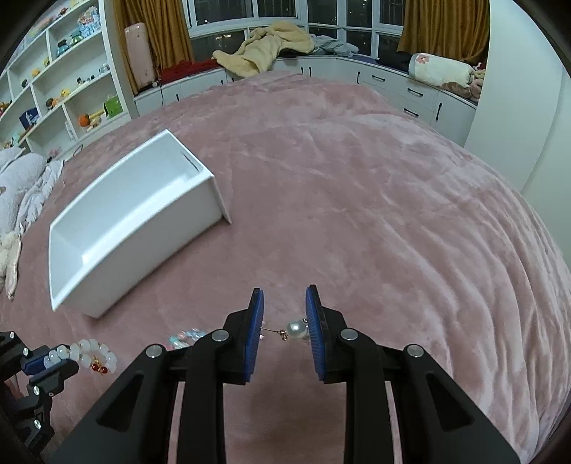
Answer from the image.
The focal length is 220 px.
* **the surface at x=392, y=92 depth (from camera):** 126.7 centimetres
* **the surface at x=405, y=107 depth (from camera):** 123.5 centimetres
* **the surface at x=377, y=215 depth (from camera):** 30.8 centimetres
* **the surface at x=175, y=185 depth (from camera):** 37.2 centimetres
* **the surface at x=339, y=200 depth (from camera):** 33.0 centimetres
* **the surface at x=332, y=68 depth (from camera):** 158.8 centimetres
